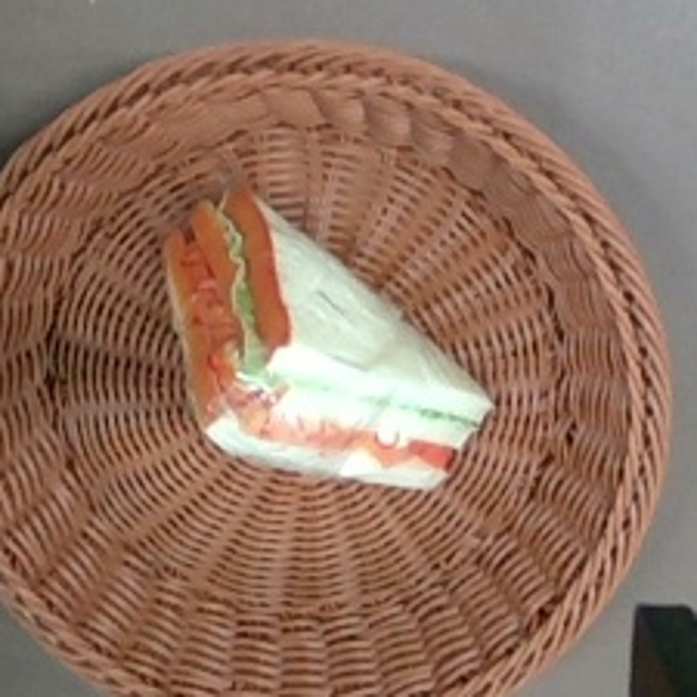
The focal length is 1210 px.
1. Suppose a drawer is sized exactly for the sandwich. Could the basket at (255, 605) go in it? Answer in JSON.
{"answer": "no"}
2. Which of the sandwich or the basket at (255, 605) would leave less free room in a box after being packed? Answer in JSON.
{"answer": "the basket"}
